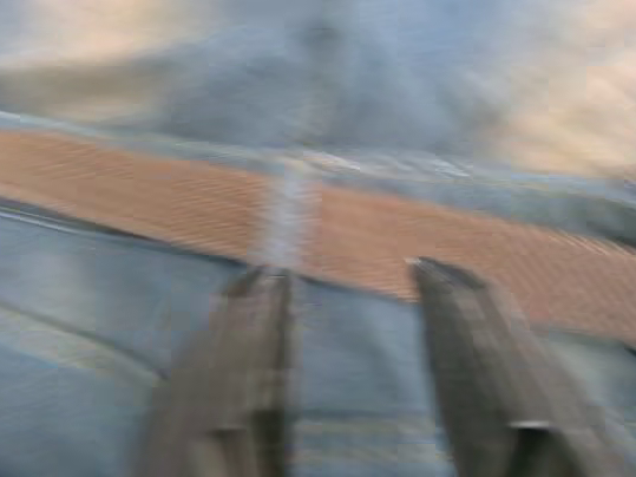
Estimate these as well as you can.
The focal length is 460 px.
- If I'm looking through this camera, how far away is the spot at x=389, y=190?
(A) 22.8 centimeters
(B) 12.4 centimeters
- B
- If I'm looking through this camera, how far away is the spot at x=347, y=240?
(A) 19.8 centimeters
(B) 7.2 centimeters
(C) 11.9 centimeters
- C
- If I'm looking through this camera, how far away is the spot at x=397, y=196?
(A) 5.7 centimeters
(B) 12.1 centimeters
(C) 2.7 centimeters
- B
- If I'm looking through this camera, how far away is the spot at x=376, y=206?
(A) 11.9 centimeters
(B) 2.6 centimeters
(C) 1.2 centimeters
(D) 5.6 centimeters
- A
- If I'm looking through this camera, how far away is the spot at x=69, y=222?
(A) 14.3 centimeters
(B) 30.2 centimeters
- A
- If I'm looking through this camera, how far away is the spot at x=628, y=234?
(A) 12.2 centimeters
(B) 23.5 centimeters
- A
- Are the camera and the spot at x=211, y=326 separated by more than 5 centimeters?
(A) Yes
(B) No
- A
- Not the pixel distance, the real one: how far is the spot at x=628, y=234 from the spot at x=69, y=222?
(A) 24.9 centimeters
(B) 16.2 centimeters
(C) 38.3 centimeters
- B
